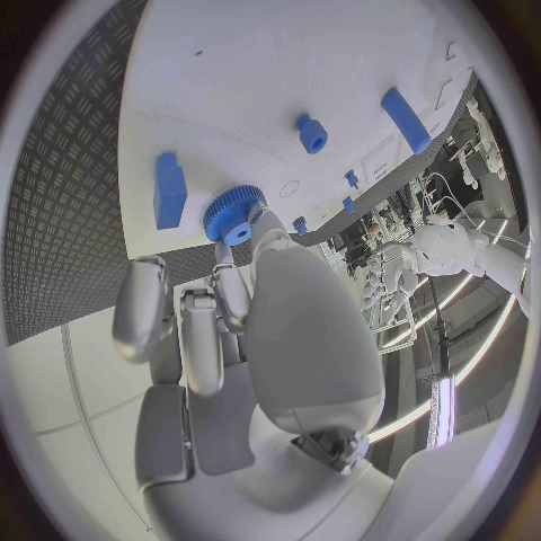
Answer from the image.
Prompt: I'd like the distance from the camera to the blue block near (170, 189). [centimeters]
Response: Roughly 5.6 centimetres

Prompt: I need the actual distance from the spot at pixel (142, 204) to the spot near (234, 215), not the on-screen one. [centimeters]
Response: Roughly 7.2 centimetres

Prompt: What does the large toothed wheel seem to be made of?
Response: It seems to be made of plastic.

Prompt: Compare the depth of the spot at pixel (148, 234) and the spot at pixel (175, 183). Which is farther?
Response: The spot at pixel (148, 234)

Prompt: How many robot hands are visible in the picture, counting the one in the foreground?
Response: Two robot hands.

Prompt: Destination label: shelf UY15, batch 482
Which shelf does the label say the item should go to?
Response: The item should go to shelf UY15.

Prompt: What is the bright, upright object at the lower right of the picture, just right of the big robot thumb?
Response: A lit light bar.

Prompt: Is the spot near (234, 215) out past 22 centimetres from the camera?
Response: No

